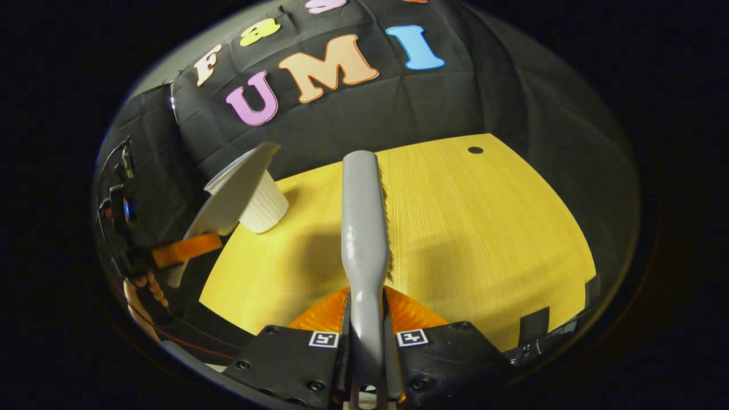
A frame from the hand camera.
> Estimate the distance that separates the table @ [467, 239] and pixel [423, 137]. Reply in plain English.
Looks like 0.562 m.
> Of pixel [388, 130] and the table @ [467, 239], which sits deeper in the scene? Reply in plain English.
I'd go with pixel [388, 130].
> Distance of pixel [492, 234] from camera < 0.51 m? Write 1 for yes and 0 for no.
1
> Please report the distance between the lens and pixel [343, 140]. Reply in plain English.
Somewhere near 0.681 m.
> Distance of pixel [366, 293] from the lens? Reply in plain English.
It's about 0.100 m away.
